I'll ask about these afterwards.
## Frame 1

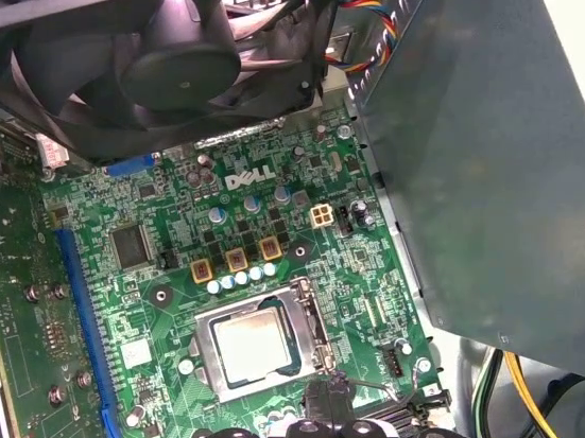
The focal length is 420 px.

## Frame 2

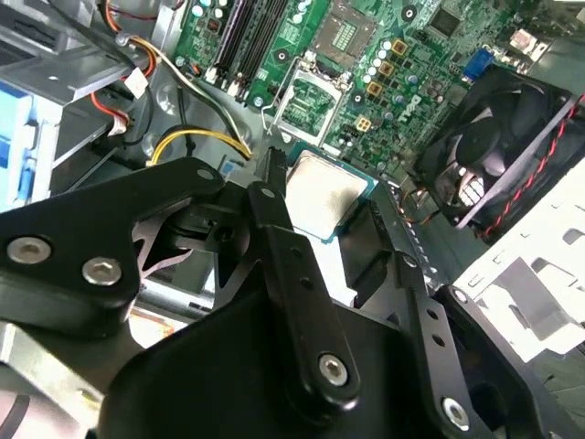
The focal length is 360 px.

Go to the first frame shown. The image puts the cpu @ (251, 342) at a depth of 0.210 m.
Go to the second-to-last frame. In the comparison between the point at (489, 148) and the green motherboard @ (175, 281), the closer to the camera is the point at (489, 148).
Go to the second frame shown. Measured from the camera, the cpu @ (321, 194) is 0.151 m away.
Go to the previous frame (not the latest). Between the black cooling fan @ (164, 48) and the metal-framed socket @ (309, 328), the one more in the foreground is the black cooling fan.
